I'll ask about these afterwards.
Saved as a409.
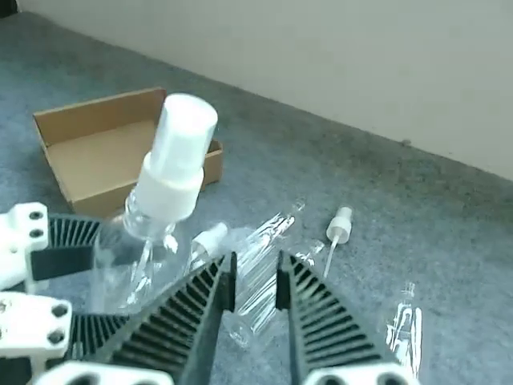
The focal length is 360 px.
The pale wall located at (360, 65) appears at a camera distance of 46.3 centimetres.
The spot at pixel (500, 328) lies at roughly 31.8 centimetres from the camera.
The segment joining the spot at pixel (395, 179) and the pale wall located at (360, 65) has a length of 15.2 centimetres.
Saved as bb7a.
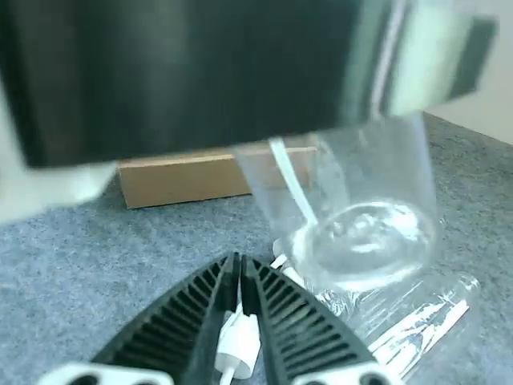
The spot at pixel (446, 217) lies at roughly 29.8 centimetres from the camera.
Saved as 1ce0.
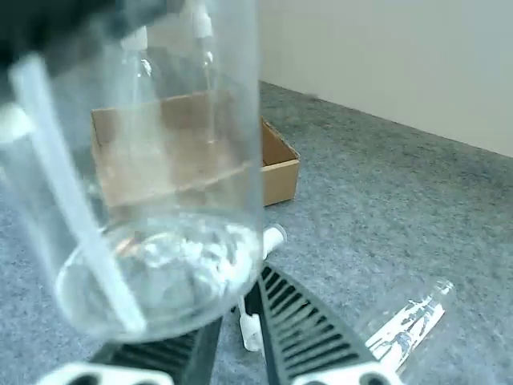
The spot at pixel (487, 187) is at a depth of 35.2 centimetres.
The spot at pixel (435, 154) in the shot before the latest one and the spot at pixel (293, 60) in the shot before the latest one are 32.1 centimetres apart.
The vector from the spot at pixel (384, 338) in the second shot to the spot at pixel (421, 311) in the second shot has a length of 3.5 centimetres.
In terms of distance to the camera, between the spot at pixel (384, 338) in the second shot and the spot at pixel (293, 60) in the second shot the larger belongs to the spot at pixel (384, 338) in the second shot.
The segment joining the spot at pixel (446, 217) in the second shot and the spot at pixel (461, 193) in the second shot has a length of 4.2 centimetres.
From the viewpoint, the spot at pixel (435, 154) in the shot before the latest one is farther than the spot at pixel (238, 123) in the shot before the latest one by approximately 26.9 centimetres.
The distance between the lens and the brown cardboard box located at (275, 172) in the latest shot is 29.0 centimetres.
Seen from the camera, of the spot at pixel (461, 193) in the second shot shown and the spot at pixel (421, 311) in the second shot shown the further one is the spot at pixel (461, 193) in the second shot shown.
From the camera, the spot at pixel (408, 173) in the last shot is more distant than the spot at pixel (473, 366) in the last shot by 15.4 centimetres.
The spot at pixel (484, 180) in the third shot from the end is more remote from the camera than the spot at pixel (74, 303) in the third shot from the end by 16.7 centimetres.
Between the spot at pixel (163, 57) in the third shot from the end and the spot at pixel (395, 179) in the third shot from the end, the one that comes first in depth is the spot at pixel (395, 179) in the third shot from the end.
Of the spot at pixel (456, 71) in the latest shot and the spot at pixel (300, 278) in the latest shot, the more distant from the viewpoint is the spot at pixel (456, 71) in the latest shot.
